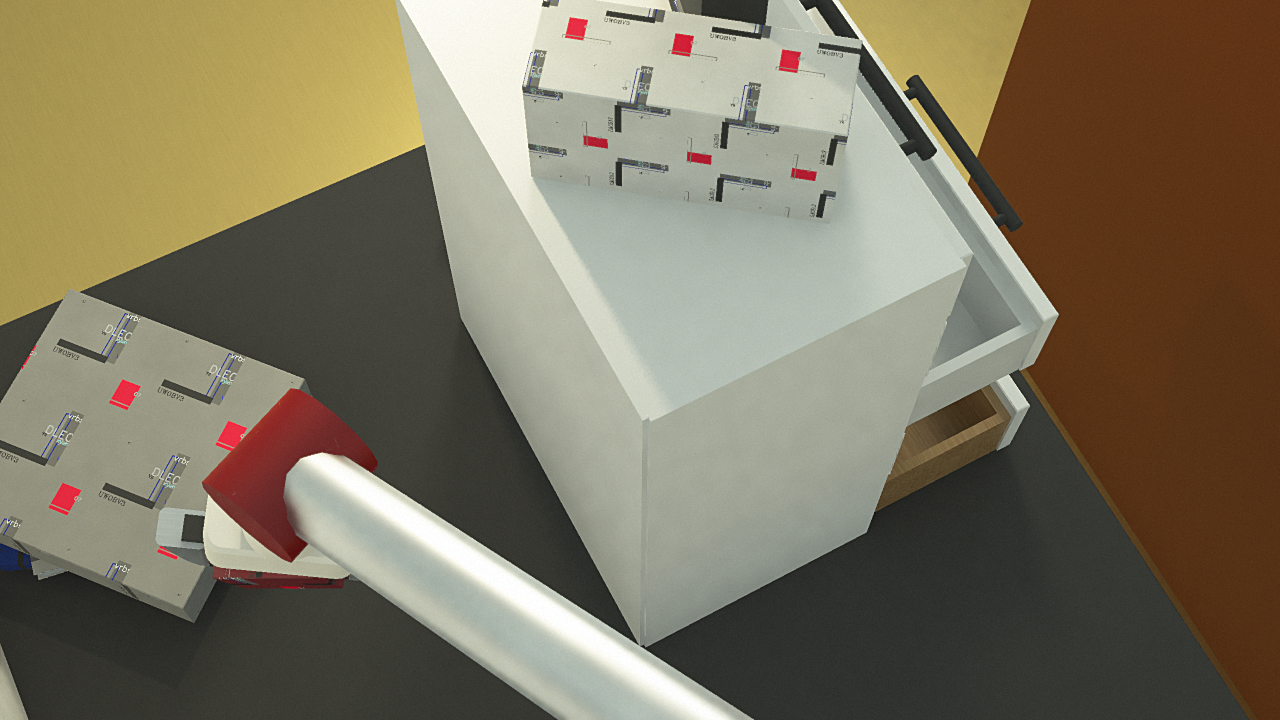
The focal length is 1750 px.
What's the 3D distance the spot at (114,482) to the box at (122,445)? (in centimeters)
approx. 3 cm

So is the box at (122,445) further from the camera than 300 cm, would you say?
no

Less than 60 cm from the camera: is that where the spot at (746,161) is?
no

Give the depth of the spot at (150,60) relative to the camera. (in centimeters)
approx. 251 cm

